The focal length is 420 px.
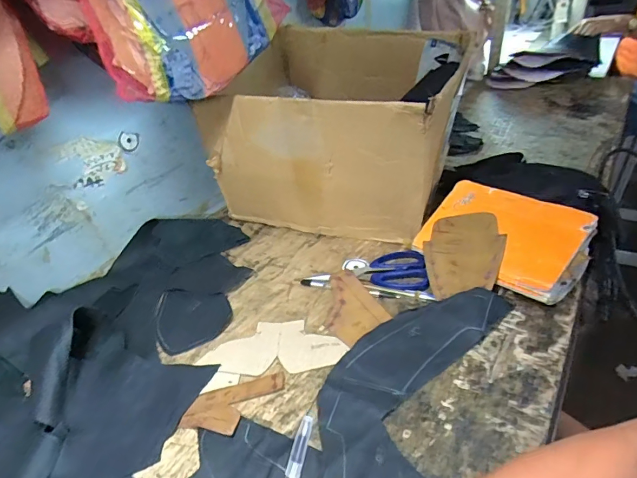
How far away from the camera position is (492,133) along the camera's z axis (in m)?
0.97

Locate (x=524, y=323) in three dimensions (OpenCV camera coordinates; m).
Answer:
(0.247, 0.102, 0.510)

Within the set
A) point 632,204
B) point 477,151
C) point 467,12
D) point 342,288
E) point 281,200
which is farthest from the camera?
point 632,204

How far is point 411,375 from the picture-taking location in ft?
1.53

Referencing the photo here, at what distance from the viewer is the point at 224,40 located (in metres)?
0.54

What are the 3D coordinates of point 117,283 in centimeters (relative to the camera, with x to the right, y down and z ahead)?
(-30.8, 6.8, 64.0)

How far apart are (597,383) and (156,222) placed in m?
1.43

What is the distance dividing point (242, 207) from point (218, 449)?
427 mm

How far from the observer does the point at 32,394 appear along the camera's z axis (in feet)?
1.62

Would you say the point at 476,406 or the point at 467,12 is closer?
the point at 476,406

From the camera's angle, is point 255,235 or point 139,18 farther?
point 255,235

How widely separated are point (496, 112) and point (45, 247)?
102.2 centimetres

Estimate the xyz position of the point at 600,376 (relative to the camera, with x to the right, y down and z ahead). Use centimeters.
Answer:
(90.9, 44.3, 137.0)

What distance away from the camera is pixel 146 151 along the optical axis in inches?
26.80

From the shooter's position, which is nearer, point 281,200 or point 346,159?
point 346,159

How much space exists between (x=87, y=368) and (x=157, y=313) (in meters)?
0.11

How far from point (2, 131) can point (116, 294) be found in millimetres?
271

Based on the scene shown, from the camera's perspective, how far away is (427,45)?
767 millimetres

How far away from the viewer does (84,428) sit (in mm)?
440

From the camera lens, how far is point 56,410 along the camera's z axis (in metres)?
0.45

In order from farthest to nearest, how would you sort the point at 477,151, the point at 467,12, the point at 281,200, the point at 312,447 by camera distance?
the point at 467,12 > the point at 477,151 > the point at 281,200 > the point at 312,447

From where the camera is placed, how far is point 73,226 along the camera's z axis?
0.61 meters

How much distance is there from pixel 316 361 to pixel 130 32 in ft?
1.39
